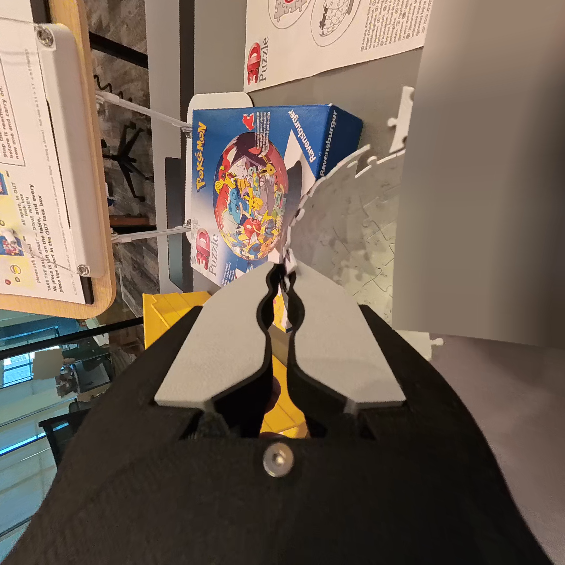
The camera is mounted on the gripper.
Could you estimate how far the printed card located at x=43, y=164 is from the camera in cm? Approximately 23.9 cm.
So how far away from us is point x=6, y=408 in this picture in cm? The camera is 463.4 cm from point x=6, y=408.
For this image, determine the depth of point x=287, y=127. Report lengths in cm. About 20.3 cm from the camera.
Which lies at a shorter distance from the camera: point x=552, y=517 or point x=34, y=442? Should be point x=552, y=517.
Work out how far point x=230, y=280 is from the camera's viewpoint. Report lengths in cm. Close to 29.9 cm.
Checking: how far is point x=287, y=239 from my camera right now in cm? The camera is 11.7 cm from point x=287, y=239.
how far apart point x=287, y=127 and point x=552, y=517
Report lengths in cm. Roughly 32.7 cm.
